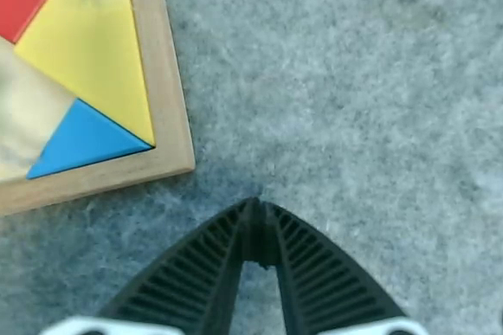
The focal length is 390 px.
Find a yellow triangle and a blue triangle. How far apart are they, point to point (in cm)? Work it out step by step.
Yellow triangle: at (80, 40), depth ≈ 14.2 cm
Blue triangle: at (87, 138), depth ≈ 13.7 cm
Gap in the image plane ≈ 3.6 cm
Depth gap = 14.2 - 13.7 = 0.5 cm
Total distance = sqrt(gap in the image plane^2 + depth gap^2) = sqrt(3.6^2 + 0.5^2) = 3.6 cm
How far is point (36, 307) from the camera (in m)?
0.141
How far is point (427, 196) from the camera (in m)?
0.128
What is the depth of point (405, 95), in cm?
13.3
